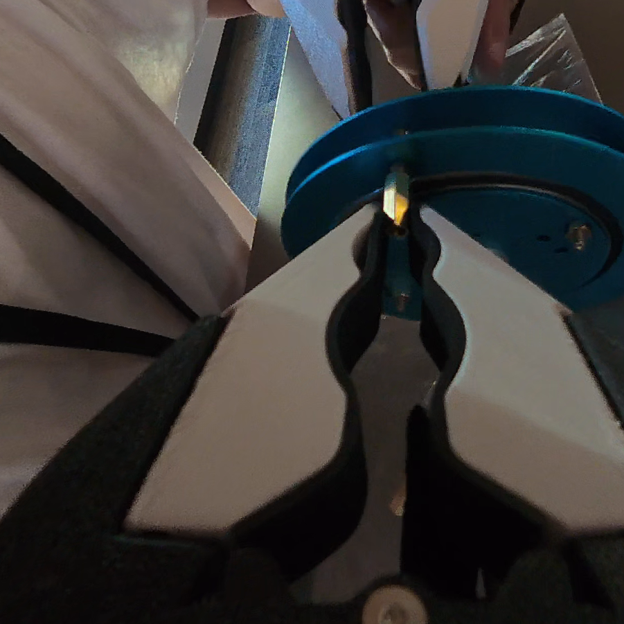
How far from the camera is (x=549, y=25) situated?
26.8 centimetres

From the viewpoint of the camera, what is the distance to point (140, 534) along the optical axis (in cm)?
7.0

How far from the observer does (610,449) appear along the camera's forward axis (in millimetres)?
68

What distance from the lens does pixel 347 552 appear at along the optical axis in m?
0.23

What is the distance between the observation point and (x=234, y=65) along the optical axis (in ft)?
7.96

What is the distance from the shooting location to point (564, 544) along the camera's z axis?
0.199 ft

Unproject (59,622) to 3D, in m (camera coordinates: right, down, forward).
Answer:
(-0.024, 0.030, 0.063)

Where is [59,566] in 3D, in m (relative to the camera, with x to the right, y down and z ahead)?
(-0.025, 0.027, 0.068)

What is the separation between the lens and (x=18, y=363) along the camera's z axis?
241mm

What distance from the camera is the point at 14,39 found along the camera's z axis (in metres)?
0.26

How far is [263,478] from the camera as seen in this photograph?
0.07m
